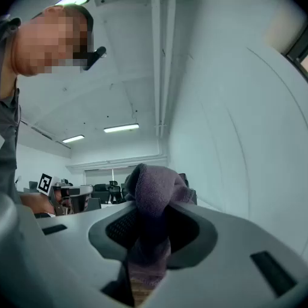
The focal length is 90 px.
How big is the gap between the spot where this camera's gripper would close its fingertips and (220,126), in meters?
0.942

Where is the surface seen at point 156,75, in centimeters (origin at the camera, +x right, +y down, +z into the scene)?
(3.2, -136.1, 130.6)

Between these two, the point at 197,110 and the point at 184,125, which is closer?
the point at 197,110

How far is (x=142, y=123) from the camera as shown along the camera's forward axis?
3437 mm

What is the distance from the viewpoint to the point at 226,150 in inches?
27.06

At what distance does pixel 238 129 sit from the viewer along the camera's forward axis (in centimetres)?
51.9

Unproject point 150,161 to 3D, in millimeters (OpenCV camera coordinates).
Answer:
(-140, 292, 3802)

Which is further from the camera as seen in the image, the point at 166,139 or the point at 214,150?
the point at 166,139

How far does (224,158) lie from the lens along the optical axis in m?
0.729

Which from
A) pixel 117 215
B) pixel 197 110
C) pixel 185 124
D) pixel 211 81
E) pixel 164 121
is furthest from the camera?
pixel 164 121

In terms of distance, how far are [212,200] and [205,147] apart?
2.187ft

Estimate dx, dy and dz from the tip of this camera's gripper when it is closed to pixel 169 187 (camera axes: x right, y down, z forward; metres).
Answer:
(0.023, -0.017, -0.009)

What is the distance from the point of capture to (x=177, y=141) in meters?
2.400

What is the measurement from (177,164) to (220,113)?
2.051 metres

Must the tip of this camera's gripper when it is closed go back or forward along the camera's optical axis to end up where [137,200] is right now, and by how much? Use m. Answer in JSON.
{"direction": "back", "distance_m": 0.020}

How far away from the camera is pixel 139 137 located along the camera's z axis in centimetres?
382.4

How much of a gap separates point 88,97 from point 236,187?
344.2cm

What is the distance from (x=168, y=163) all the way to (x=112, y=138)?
2715 millimetres

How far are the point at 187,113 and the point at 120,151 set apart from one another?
3128mm

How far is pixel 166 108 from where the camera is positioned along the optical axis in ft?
8.641

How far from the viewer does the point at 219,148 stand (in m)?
0.791

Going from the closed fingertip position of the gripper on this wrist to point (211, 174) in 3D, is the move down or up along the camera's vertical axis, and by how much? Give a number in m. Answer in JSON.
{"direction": "down", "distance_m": 0.193}

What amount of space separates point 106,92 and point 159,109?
59.66 inches

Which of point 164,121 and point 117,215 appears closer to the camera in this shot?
point 117,215

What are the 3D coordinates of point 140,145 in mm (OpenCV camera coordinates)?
(-567, -365, 3768)

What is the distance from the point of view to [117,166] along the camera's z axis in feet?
12.637

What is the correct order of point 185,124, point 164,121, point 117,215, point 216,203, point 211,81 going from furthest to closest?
point 164,121 → point 185,124 → point 216,203 → point 211,81 → point 117,215
